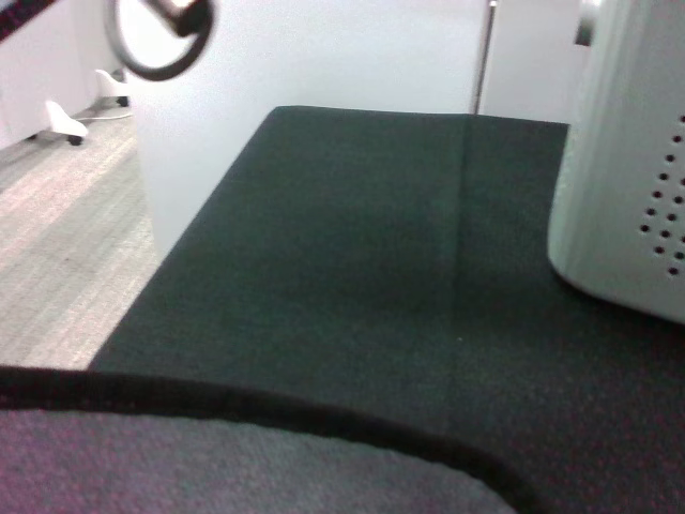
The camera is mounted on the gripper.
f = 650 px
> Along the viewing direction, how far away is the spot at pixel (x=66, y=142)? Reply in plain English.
The spot at pixel (x=66, y=142) has a depth from the camera of 86.8in.
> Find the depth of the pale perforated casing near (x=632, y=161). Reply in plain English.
From the lens, the pale perforated casing near (x=632, y=161) is about 13.0in away.
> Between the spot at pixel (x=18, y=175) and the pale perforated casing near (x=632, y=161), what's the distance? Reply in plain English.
Between the spot at pixel (x=18, y=175) and the pale perforated casing near (x=632, y=161), the distance is 80.7in.
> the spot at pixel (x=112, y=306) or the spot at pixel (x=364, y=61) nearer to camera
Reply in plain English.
Comparing the spot at pixel (x=112, y=306) and the spot at pixel (x=364, y=61), the smaller distance from the camera belongs to the spot at pixel (x=364, y=61).
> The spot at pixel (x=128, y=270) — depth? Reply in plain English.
Measured from the camera, the spot at pixel (x=128, y=270) is 63.7in away.
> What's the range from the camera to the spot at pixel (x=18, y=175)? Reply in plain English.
The distance between the lens and the spot at pixel (x=18, y=175) is 79.1in.
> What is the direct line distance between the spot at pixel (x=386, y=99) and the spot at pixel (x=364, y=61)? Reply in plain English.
The estimated distance from the spot at pixel (x=364, y=61) to the spot at pixel (x=386, y=99) is 1.6in.
